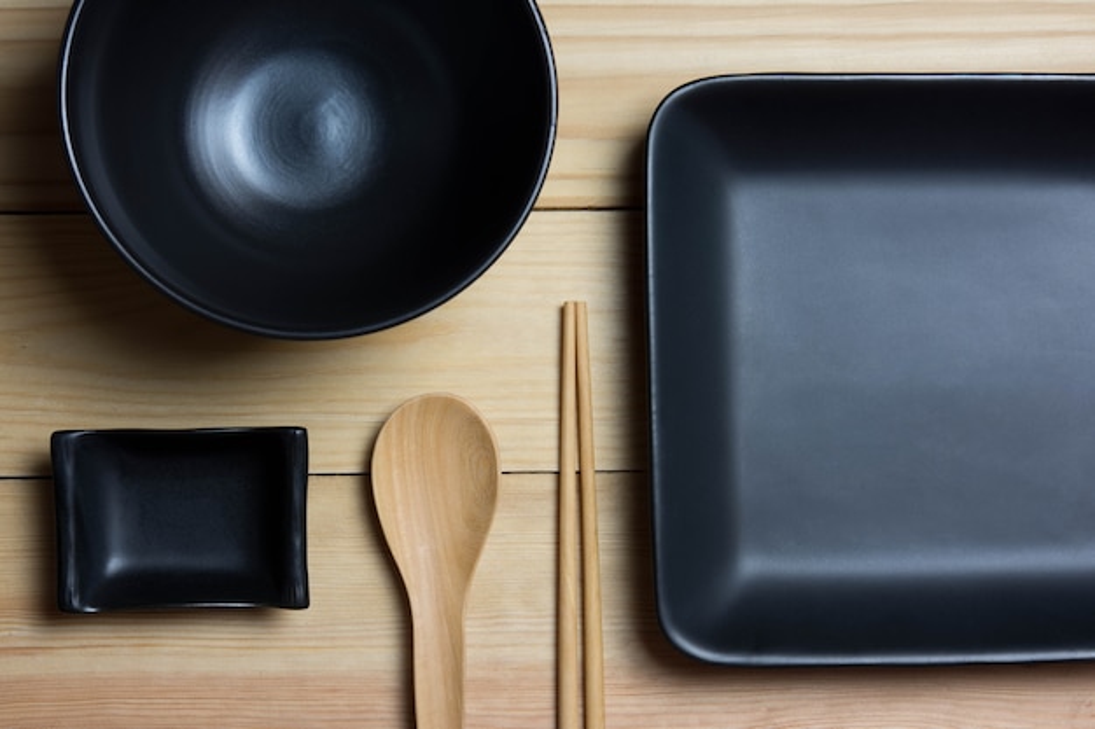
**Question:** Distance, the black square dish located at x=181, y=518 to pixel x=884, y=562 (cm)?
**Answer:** around 25.7 cm

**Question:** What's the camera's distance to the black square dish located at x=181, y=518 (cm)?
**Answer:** around 74.0 cm

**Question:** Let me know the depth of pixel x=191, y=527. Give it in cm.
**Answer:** around 74.0 cm

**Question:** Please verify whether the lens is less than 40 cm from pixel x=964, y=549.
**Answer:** no

